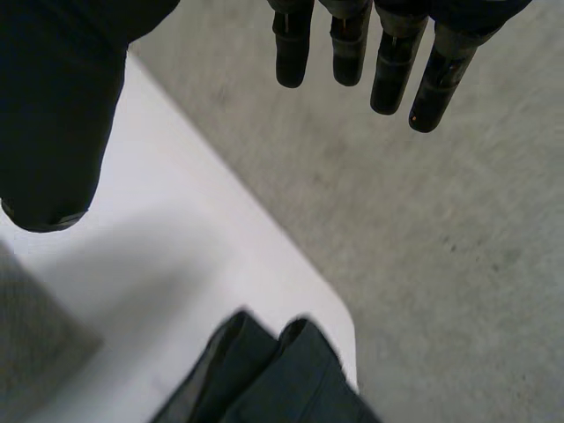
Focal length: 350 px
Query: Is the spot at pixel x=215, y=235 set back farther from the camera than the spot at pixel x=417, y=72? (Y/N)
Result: N
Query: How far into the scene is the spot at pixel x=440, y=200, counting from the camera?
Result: From the lens, the spot at pixel x=440, y=200 is about 21.6 inches away.
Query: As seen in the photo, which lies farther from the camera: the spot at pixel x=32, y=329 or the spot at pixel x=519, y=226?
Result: Seen from the camera, of the spot at pixel x=32, y=329 and the spot at pixel x=519, y=226 the further one is the spot at pixel x=519, y=226.
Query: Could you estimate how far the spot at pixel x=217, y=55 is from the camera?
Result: In camera coordinates, the spot at pixel x=217, y=55 has a depth of 21.4 inches.
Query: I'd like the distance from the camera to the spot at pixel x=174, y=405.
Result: The distance between the lens and the spot at pixel x=174, y=405 is 9.1 inches.
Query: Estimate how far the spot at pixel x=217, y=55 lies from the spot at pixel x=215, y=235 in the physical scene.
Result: Measured in 3D, the distance from the spot at pixel x=215, y=235 to the spot at pixel x=217, y=55 is 11.8 inches.
